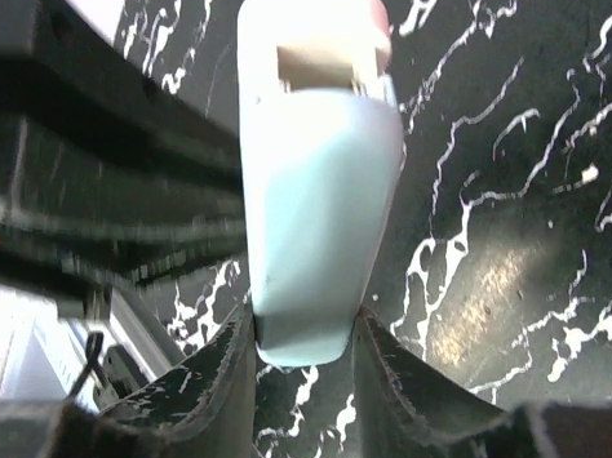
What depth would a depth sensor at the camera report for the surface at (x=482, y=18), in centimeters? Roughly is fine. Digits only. 25
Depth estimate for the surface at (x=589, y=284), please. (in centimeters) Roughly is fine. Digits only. 21
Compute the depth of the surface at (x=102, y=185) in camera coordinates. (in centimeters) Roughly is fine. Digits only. 13
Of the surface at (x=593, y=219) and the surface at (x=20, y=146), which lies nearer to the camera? surface at (x=20, y=146)
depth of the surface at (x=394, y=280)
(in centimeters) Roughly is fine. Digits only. 27
